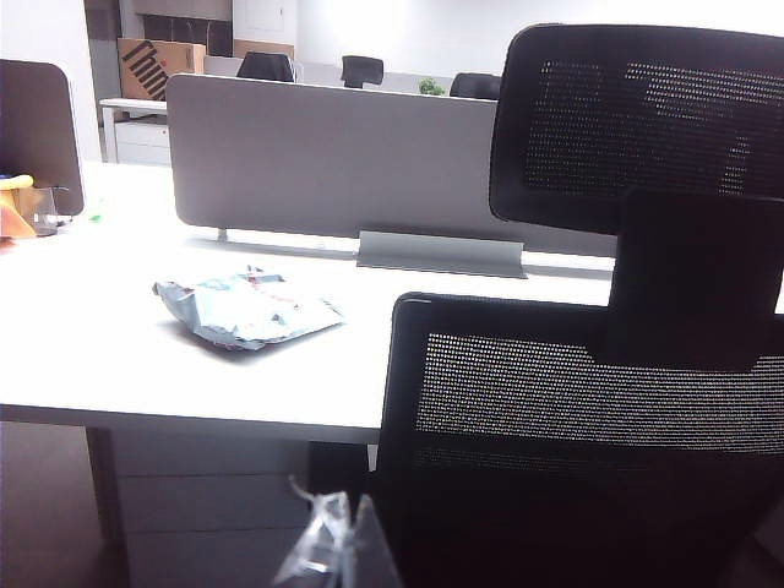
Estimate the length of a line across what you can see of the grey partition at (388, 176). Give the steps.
Actual size ≈ 29.3 cm
Edges: (385, 230), (395, 93)
Size in the image = √((395 − 385)² + (230 − 93)²) = 137 px
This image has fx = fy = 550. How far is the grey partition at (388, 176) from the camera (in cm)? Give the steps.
Depth = focal length × actual size / size in the image = 550 × 29.3 / 137 = 117.6 cm
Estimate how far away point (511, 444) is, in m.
0.52
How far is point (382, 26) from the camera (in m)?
5.41
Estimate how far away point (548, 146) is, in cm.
43.7
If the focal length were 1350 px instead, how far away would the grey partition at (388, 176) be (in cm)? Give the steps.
Depth = focal length × actual size / size in the image = 1350 × 29.3 / 137 = 288.7 cm
